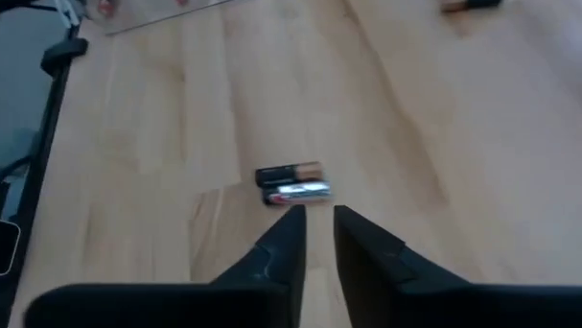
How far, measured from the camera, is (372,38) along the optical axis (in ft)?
0.95

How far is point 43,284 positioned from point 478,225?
1.063 ft

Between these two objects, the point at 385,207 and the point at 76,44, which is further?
the point at 76,44

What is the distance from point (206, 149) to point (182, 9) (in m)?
0.21

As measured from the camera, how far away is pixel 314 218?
0.22 meters

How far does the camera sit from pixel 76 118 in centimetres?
32.9

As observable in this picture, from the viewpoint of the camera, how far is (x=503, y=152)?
0.21 meters

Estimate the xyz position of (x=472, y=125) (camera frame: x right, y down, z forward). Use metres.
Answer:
(0.133, -0.028, 0.229)

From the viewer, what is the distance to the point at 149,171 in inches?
10.78

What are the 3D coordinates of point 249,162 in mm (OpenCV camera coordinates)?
(-34, -1, 256)

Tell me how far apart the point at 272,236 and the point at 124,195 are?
0.769 ft

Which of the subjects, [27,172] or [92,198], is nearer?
[92,198]

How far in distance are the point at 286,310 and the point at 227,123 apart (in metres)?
0.24

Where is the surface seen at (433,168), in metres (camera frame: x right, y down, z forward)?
(0.100, 0.003, 0.221)

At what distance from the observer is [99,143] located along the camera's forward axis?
0.996 feet

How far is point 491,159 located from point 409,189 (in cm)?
5.9

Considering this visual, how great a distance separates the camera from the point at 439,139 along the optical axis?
0.754ft

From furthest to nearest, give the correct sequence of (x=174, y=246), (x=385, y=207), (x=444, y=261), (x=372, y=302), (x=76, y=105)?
(x=76, y=105), (x=174, y=246), (x=385, y=207), (x=444, y=261), (x=372, y=302)

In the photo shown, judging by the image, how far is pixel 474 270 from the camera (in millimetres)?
186

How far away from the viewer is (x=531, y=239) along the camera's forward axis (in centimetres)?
18.7

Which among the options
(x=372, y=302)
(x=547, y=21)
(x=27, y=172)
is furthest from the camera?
(x=27, y=172)

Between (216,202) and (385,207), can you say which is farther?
(216,202)
